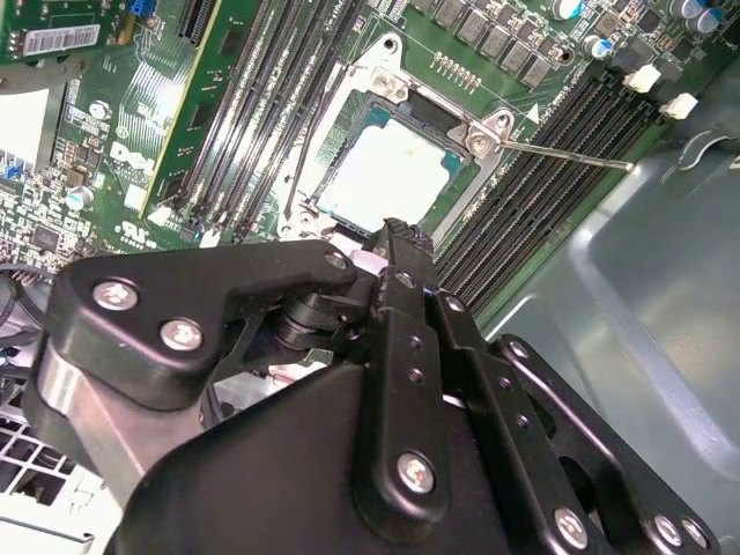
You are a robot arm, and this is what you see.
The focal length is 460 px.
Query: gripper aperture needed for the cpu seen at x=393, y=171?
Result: 4.4 cm
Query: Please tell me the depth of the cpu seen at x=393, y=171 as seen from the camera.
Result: 19.6 cm
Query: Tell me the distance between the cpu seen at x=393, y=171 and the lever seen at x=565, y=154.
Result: 7.4 cm
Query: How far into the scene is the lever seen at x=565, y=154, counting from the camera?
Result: 19.6 cm
